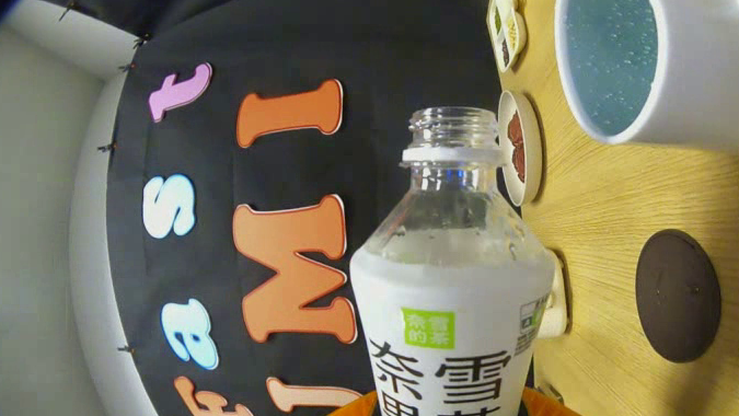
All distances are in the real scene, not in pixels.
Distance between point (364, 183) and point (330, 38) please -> ~451 mm
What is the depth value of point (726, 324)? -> I'd estimate 113 mm.
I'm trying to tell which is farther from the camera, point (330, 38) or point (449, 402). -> That's point (330, 38).
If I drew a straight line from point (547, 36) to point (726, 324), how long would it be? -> I get 433 mm.
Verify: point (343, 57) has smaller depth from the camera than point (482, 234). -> no
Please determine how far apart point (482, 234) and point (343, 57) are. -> About 840 mm.
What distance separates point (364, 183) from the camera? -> About 759 mm.
